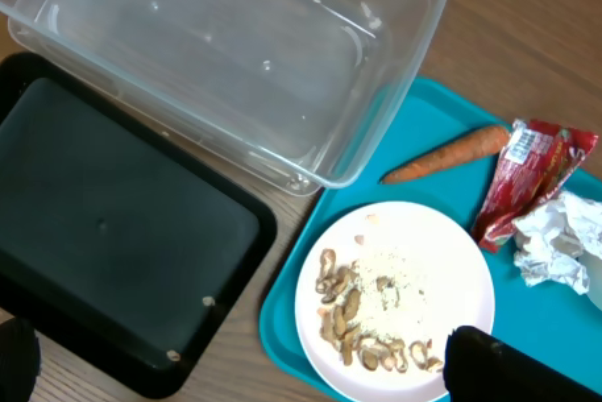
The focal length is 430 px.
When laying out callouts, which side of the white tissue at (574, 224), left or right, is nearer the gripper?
left
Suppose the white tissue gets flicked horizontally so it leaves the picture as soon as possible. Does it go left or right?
right
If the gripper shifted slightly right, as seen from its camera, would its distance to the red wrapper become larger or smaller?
smaller
